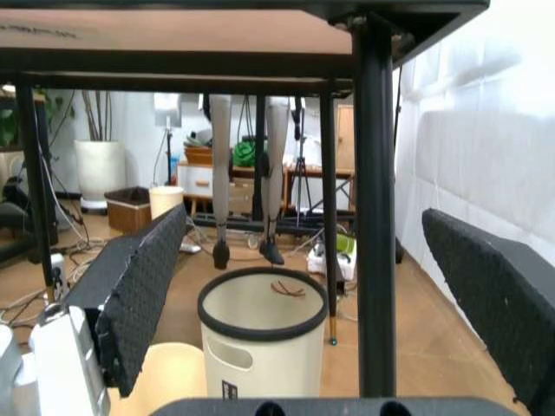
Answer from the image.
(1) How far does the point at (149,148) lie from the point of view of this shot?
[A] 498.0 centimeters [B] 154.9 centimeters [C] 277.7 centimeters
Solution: [C]
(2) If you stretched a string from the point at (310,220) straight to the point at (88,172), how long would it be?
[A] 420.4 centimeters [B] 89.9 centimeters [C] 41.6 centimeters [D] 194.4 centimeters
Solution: [D]
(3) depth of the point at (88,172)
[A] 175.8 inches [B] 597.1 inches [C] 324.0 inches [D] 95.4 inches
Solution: [D]
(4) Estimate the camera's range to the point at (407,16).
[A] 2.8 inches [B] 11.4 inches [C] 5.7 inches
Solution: [B]
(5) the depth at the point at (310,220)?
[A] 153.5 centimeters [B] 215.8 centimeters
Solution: [B]
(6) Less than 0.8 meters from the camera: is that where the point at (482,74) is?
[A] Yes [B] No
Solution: [B]
